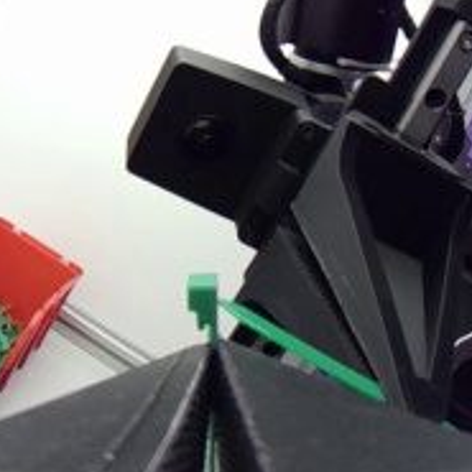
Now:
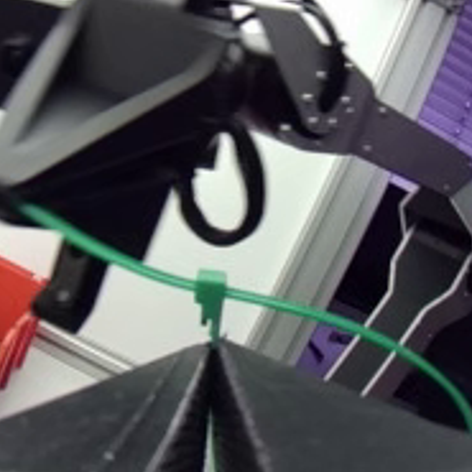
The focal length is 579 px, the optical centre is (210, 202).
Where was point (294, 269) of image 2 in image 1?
hidden
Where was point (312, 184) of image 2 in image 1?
hidden
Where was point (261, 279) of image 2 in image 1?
hidden
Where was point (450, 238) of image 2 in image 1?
out of view
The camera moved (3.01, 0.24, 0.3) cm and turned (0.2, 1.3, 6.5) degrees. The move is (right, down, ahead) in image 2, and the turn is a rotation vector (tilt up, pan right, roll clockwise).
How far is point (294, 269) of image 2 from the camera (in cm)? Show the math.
Match in image 1: hidden, so can't triangulate
Estimated depth ≈ 79.6 cm
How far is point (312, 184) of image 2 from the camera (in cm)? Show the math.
Match in image 1: hidden, so can't triangulate
Estimated depth ≈ 82.2 cm
